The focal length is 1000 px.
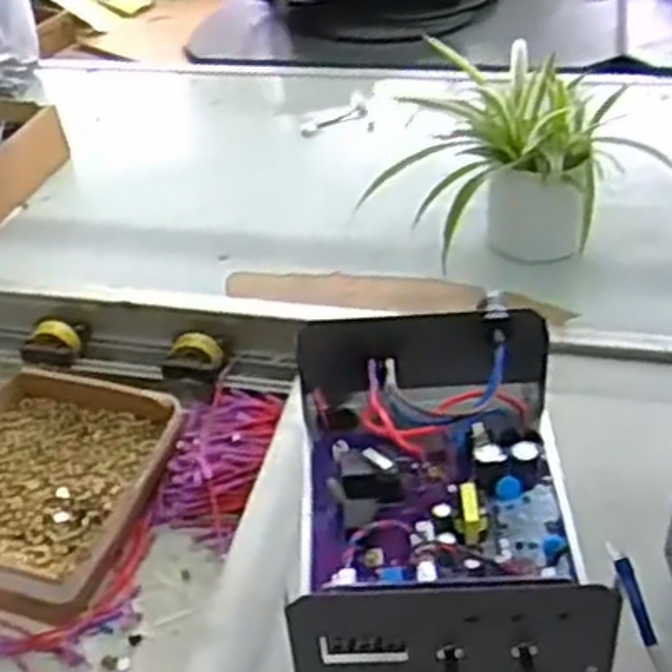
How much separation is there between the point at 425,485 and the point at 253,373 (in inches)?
14.65

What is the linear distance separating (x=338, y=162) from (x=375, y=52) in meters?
0.296

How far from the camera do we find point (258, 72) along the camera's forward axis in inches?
53.09

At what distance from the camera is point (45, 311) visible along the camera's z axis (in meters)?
0.989

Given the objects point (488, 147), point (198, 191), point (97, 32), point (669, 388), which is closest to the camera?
point (669, 388)

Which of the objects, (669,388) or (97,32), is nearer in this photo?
(669,388)

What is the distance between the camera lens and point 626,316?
3.303 feet

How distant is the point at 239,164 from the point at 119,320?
289 millimetres

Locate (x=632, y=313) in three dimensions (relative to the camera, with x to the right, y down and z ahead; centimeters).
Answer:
(29.0, -2.2, 99.9)

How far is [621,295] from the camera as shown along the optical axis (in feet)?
3.271

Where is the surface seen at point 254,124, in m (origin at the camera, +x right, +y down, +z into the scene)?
(-0.102, -0.264, 1.250)

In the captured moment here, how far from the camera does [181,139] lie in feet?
4.100

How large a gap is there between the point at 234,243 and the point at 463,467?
524 mm

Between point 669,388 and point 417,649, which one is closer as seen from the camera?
point 417,649

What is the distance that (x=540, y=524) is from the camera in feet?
1.759

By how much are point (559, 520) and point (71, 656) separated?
0.405 metres

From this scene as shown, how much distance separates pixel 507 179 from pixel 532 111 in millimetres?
75

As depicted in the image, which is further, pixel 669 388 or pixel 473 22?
pixel 473 22

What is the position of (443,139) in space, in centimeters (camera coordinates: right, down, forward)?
(10.2, -18.7, 96.1)

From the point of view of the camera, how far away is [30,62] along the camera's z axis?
1350 mm

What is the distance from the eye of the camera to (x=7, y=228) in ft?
3.473

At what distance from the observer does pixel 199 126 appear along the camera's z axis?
1.265 metres

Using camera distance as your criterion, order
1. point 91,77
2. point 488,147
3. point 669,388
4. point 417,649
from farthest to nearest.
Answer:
1. point 91,77
2. point 488,147
3. point 669,388
4. point 417,649
